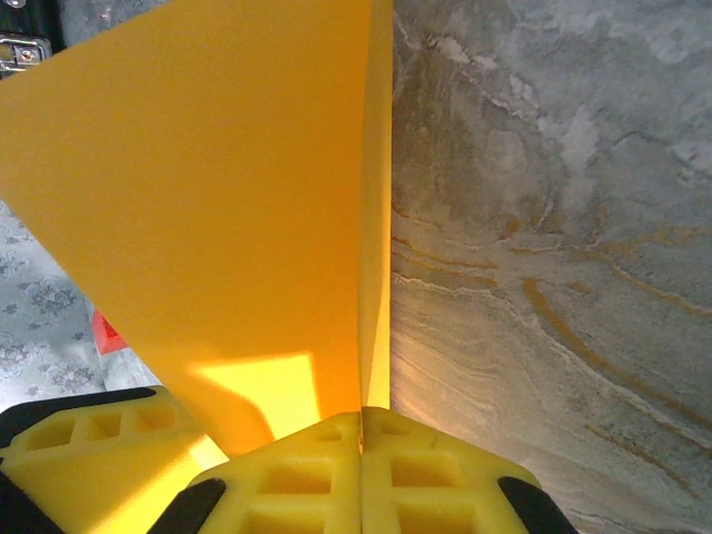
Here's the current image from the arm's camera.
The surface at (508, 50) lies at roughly 7.8 cm from the camera.
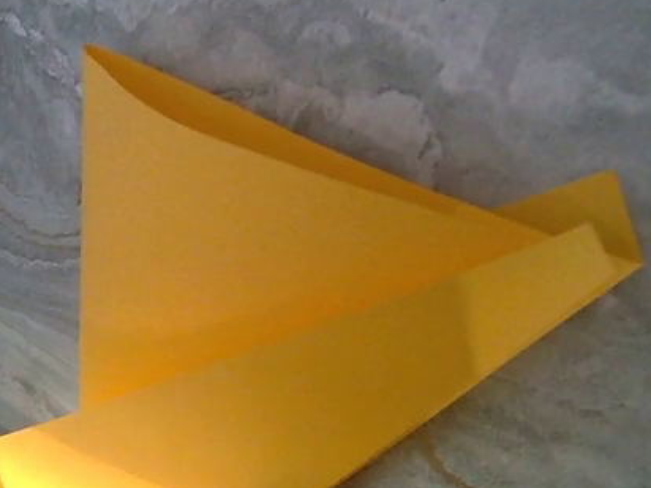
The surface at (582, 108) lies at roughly 6.5 cm from the camera.
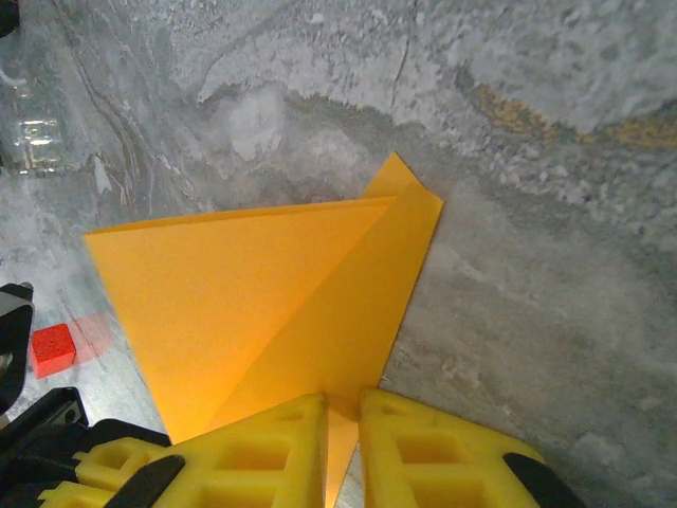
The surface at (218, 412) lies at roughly 11.5 cm from the camera.
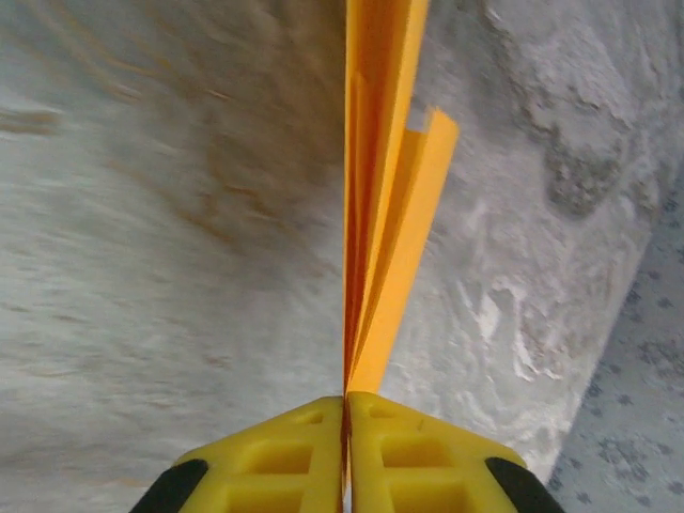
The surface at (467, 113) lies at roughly 19.3 cm from the camera.
